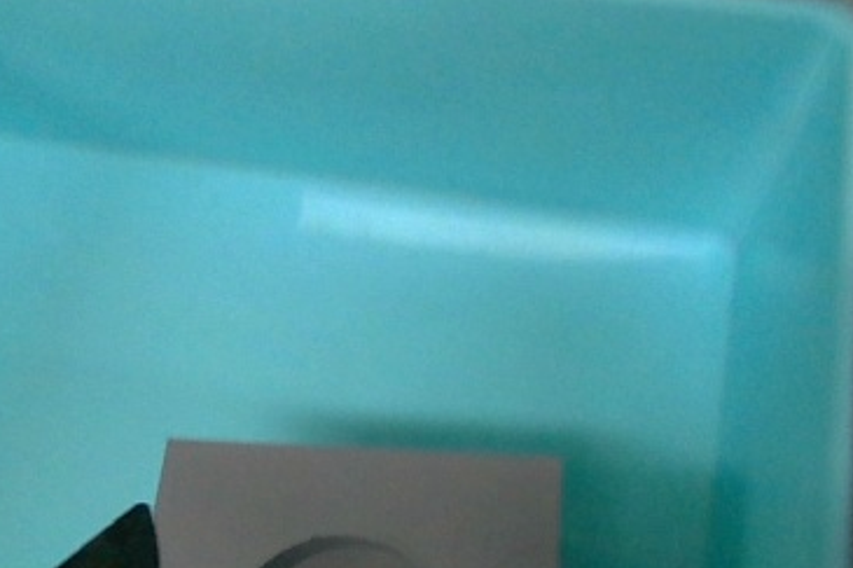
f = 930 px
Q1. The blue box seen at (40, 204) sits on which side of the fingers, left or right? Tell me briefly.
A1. Confirmed: left.

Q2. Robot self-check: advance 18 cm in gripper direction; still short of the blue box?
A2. Yes.

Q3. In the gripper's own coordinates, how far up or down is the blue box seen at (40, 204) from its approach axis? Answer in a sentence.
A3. You'd move 6.4 cm down.

